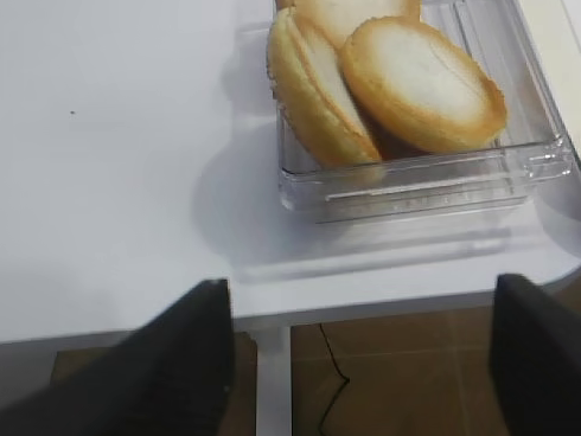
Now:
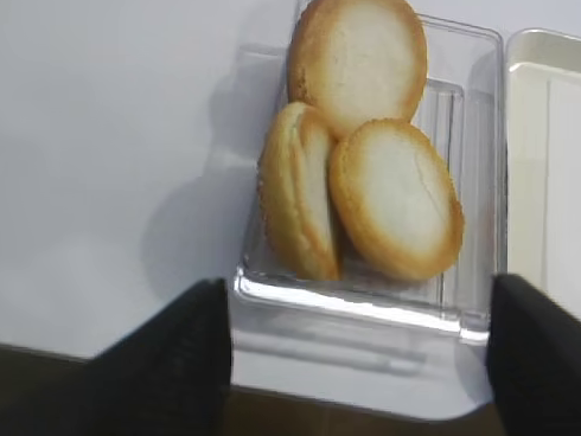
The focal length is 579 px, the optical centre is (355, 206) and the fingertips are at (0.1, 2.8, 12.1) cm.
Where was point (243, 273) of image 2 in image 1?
[286, 178]
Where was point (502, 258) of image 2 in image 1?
[554, 110]
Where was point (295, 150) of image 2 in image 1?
[294, 37]
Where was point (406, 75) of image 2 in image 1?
out of view
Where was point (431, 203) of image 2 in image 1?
[459, 81]
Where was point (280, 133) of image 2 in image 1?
[276, 27]
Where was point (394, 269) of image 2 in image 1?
[439, 138]
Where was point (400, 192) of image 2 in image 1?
[422, 73]
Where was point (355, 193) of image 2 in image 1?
[373, 76]
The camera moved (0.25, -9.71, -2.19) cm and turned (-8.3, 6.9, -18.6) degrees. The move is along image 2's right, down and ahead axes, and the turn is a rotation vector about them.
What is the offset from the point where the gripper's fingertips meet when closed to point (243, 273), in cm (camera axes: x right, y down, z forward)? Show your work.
Same point in image 1: (286, 178)
Lens distortion: small
With the camera's turn undone = (286, 178) rotated by (8.3, -6.9, 18.6) degrees = (240, 59)
Disparity in y = 59 - 273 = -214 px
Pixels from centre = 59 - 206 = -147 px
Depth = (focal length * move down - pixels from centre * move ahead) / disparity = (579 * (-9.71) - (-147) * (-2.19)) / (-214) = (-5622.09 - 321.93) / (-214) = -5944.02 / (-214) = 27.8 cm
Right of the camera = (x - centre x) * depth / focal length = (243 - 355) * 27.8 / 579 = -5.4 cm
Down from the camera = (y - centre y) * depth / focal length = (273 - 206) * 27.8 / 579 = 3.2 cm
Offset = (right, down, depth) - fingertips = (-5.4, 3.2, 27.8) - (0.1, 2.8, 12.1) = (-5.5, 0.4, 15.7) cm
If I closed now, would that point be between the fingertips? no
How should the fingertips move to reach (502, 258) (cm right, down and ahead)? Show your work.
Same point in image 1: (554, 110)
Lens distortion: small
With the camera's turn undone = (554, 110) rotated by (8.3, -6.9, 18.6) degrees = (517, 86)
Disparity in y = 86 - 258 = -172 px
Pixels from centre = 86 - 206 = -120 px
Depth = (focal length * move down - pixels from centre * move ahead) / disparity = (579 * (-9.71) - (-120) * (-2.19)) / (-172) = (-5622.09 - 262.8) / (-172) = -5884.89 / (-172) = 34.2 cm
Right of the camera = (x - centre x) * depth / focal length = (502 - 355) * 34.2 / 579 = 8.7 cm
Down from the camera = (y - centre y) * depth / focal length = (258 - 206) * 34.2 / 579 = 3.1 cm
Offset = (right, down, depth) - fingertips = (8.7, 3.1, 34.2) - (0.1, 2.8, 12.1) = (8.6, 0.3, 22.1) cm
If I closed now, would that point be between the fingertips? no
